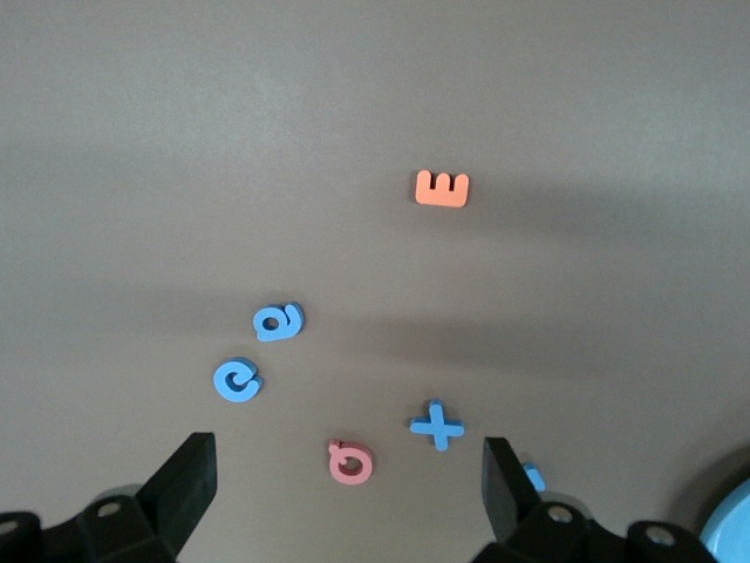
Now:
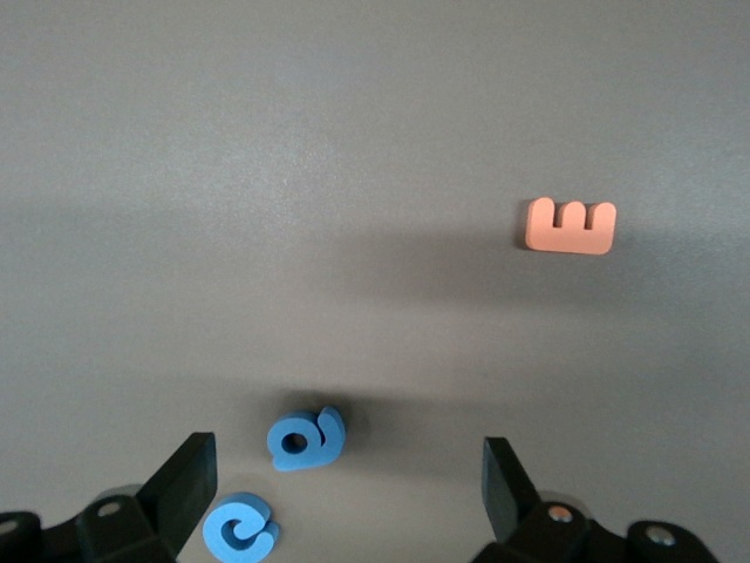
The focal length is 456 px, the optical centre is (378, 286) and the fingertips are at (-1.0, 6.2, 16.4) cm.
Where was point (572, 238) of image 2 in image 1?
[442, 197]
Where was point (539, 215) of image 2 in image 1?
[422, 181]
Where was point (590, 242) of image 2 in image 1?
[453, 199]
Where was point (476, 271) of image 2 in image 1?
[384, 216]
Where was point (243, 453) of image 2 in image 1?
[237, 331]
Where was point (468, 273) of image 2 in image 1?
[378, 217]
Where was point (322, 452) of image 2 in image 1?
[288, 329]
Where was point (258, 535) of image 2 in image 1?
[248, 382]
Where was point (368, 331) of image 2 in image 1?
[317, 253]
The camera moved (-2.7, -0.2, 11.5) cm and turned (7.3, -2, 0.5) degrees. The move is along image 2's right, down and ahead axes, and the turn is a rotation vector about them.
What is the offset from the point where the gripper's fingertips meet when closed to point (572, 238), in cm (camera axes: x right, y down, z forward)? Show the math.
In image 1: (442, 197)
Lens distortion: small
Corrected for the turn = (442, 197) rotated by (-7.3, 2, -0.5) degrees = (457, 255)
Disparity in x = 457 − 572 = -115 px
Pixels from centre = 457 − 378 = 79 px
Depth = (focal length × move right − pixels from centre × move ahead) / disparity = (456 × (-2.7) − 79 × 11.5) / (-115) = (-1231.2 − 908.5) / (-115) = -2139.7 / (-115) = 18.6 cm
Right of the camera = (x − centre x) × depth / focal length = (572 − 378) × 18.6 / 456 = 7.9 cm
Down from the camera = (y − centre y) × depth / focal length = (238 − 286) × 18.6 / 456 = -2.0 cm
From the fingertips = (right, down, depth) − fingertips = (7.9, -2.0, 18.6) − (-1.0, 6.2, 16.4) = (8.9, -8.2, 2.2) cm
Would closing now pinch that exact spot? no
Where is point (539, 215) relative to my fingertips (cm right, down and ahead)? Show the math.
In image 1: (422, 181)
Lens distortion: small
Corrected for the turn = (422, 181) rotated by (-7.3, 2, -0.5) degrees = (436, 240)
Disparity in x = 436 − 539 = -103 px
Pixels from centre = 436 − 378 = 58 px
Depth = (focal length × move right − pixels from centre × move ahead) / disparity = (456 × (-2.7) − 58 × 11.5) / (-103) = (-1231.2 − 667) / (-103) = -1898.2 / (-103) = 18.4 cm
Right of the camera = (x − centre x) × depth / focal length = (539 − 378) × 18.4 / 456 = 6.5 cm
Down from the camera = (y − centre y) × depth / focal length = (215 − 286) × 18.4 / 456 = -2.9 cm
From the fingertips = (right, down, depth) − fingertips = (6.5, -2.9, 18.4) − (-1.0, 6.2, 16.4) = (7.5, -9.1, 2.0) cm
Would closing now pinch that exact spot? no
